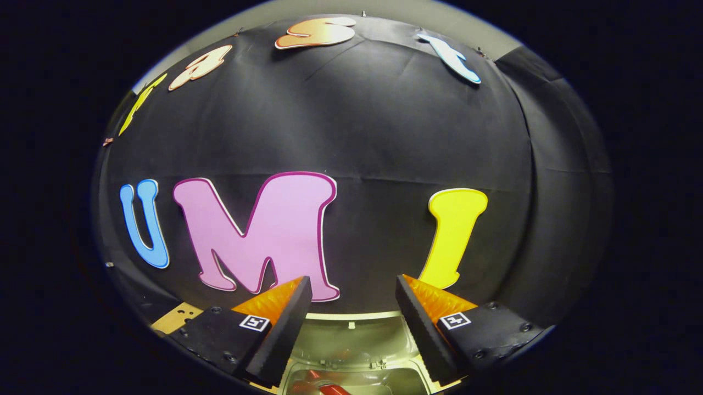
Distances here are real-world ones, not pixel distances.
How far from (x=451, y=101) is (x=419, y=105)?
0.316ft

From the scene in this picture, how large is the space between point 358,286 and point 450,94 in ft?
1.686

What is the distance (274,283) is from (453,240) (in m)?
0.385

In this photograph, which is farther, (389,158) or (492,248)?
(492,248)

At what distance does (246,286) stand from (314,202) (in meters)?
0.273

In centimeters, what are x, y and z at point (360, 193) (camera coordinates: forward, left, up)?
(28.0, -1.3, 1.6)

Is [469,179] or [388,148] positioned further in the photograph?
[469,179]

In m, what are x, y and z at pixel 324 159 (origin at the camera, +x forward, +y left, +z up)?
(0.265, 0.043, 0.076)

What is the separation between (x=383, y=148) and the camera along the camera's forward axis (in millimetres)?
272

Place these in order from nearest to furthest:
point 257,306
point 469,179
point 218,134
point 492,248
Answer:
point 257,306 → point 218,134 → point 469,179 → point 492,248

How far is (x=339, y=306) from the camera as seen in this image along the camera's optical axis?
0.331 metres

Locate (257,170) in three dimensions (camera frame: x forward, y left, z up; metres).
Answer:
(0.254, 0.155, 0.059)

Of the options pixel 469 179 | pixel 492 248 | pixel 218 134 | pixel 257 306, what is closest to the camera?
pixel 257 306

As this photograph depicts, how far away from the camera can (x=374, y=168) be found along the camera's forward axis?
0.276m

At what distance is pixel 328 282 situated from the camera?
30.9cm

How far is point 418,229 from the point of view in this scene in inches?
11.99

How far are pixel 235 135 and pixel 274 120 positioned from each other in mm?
80

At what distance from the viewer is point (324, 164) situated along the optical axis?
26.6 cm

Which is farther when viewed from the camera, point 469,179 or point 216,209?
point 469,179

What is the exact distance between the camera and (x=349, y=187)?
276 mm

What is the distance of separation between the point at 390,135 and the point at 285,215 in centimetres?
22.9

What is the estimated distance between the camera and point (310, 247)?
28.7 cm

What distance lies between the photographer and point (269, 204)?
265 millimetres
